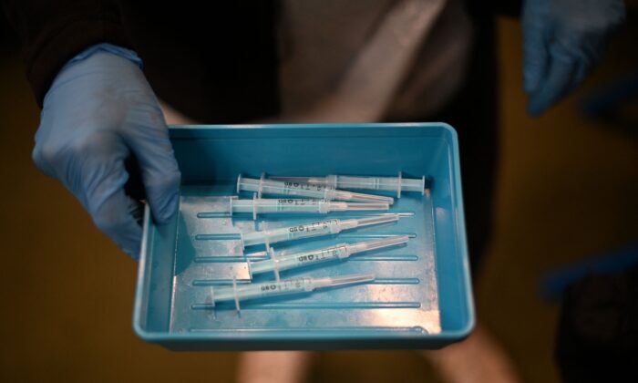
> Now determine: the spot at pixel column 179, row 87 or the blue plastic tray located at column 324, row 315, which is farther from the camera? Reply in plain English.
From the camera's viewpoint, the farther of the spot at pixel column 179, row 87 and the blue plastic tray located at column 324, row 315 is the spot at pixel column 179, row 87.
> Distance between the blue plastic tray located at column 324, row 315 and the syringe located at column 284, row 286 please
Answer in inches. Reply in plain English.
The distance from the blue plastic tray located at column 324, row 315 to the syringe located at column 284, row 286 is 1.3 in.
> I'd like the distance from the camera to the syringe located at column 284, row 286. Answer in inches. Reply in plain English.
As far as I can tell, the syringe located at column 284, row 286 is 23.7 in from the camera.
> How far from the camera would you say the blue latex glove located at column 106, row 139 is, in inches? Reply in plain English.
Looking through the camera, the blue latex glove located at column 106, row 139 is about 22.8 in away.
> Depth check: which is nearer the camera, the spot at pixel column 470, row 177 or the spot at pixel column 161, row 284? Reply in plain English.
Of the spot at pixel column 470, row 177 and the spot at pixel column 161, row 284, the one in front from the camera's view is the spot at pixel column 161, row 284.
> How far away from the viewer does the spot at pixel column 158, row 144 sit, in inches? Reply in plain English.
In this image, the depth of the spot at pixel column 158, row 144 is roughly 23.5 in.
